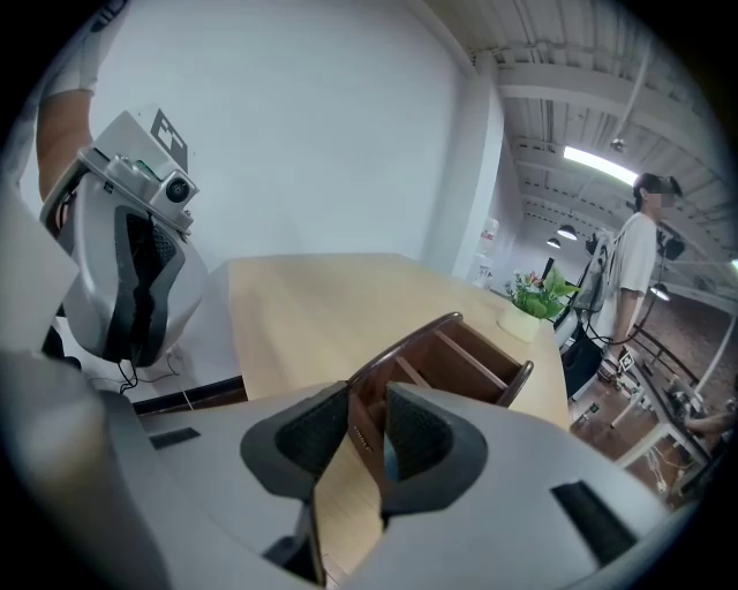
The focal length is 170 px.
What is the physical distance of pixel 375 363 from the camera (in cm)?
13.3

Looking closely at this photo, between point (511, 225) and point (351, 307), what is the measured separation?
439.1 cm

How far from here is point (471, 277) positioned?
1.732m

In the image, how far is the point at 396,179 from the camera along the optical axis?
869 mm

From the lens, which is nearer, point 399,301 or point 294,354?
point 294,354

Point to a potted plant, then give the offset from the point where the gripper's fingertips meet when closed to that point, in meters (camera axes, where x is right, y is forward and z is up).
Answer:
(525, 308), offset (0.408, 0.253, 0.019)

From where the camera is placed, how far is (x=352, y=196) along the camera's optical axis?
762mm

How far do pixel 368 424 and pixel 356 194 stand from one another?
882 mm

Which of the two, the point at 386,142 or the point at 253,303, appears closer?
the point at 253,303

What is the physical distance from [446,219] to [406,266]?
2.589 ft

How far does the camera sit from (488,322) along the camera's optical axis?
438 mm

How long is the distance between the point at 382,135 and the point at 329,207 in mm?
472

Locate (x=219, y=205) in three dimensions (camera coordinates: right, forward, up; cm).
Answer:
(-50.8, 44.9, 30.5)

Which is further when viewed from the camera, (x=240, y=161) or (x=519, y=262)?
(x=519, y=262)

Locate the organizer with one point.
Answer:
[461, 345]

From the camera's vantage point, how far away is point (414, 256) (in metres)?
1.302

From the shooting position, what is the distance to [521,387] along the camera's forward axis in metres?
0.099

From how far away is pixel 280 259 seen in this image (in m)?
0.611

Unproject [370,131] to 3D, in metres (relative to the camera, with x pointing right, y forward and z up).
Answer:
(0.009, 0.646, 0.770)
